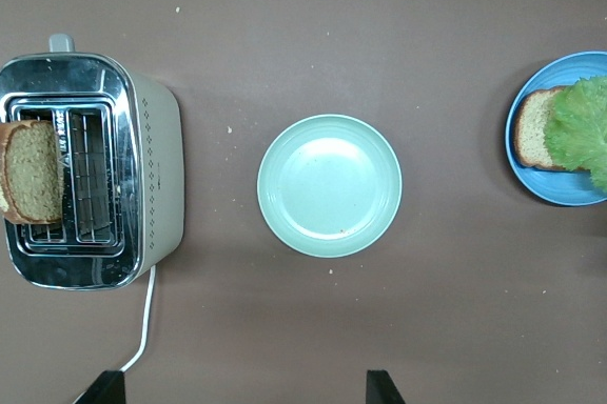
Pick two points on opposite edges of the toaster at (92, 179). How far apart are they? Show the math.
Real size ≈ 24.4 cm
Edge pixels: (80, 52), (104, 289)
Size in the image = √((104 − 80)² + (289 − 52)²) = 238 px
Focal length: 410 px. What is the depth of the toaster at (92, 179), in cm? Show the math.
Distance = focal length × real size ÷ size in the image = 410 × 24.4 ÷ 238 = 42.0 cm
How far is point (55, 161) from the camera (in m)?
0.442
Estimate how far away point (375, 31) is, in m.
0.553
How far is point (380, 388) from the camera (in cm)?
13.3
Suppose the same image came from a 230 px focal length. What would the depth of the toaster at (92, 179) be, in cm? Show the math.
Distance = focal length × real size ÷ size in the image = 230 × 24.4 ÷ 238 = 23.6 cm
